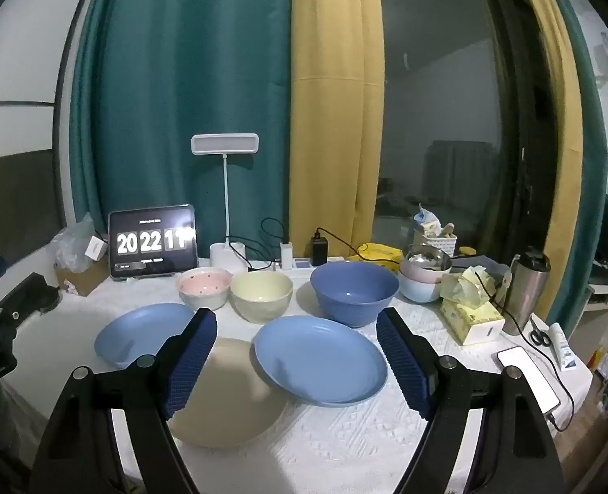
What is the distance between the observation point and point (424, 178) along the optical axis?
96.5 cm

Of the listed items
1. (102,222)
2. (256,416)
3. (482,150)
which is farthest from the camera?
(482,150)

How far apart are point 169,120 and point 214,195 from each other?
9.93 inches

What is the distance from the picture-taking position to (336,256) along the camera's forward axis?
2.295ft

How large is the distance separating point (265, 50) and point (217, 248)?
0.53 metres

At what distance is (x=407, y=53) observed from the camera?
741mm

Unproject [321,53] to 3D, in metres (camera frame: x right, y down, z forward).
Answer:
(0.044, -0.433, 0.443)

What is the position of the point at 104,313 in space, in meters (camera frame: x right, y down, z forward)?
(-0.425, 0.145, 0.398)

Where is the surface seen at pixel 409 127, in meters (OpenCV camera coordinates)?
(0.426, -0.472, 0.860)

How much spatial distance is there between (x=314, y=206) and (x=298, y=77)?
32.7 cm

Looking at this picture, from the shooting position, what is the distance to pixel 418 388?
0.07 m

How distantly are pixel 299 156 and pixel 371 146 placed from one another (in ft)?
0.57

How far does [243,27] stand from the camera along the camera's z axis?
44.6cm

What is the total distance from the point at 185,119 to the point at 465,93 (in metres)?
1.20

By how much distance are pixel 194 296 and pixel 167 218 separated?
11.09 inches

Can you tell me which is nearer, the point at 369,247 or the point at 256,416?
the point at 256,416

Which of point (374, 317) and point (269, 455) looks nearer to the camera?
point (269, 455)

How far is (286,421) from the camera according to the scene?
10.23 inches

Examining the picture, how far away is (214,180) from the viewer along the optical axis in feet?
1.95

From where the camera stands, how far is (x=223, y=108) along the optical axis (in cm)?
53.1

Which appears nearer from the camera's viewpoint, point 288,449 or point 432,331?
point 288,449

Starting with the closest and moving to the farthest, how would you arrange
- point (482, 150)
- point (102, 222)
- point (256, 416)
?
point (256, 416)
point (102, 222)
point (482, 150)

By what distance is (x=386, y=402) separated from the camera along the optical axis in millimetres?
282
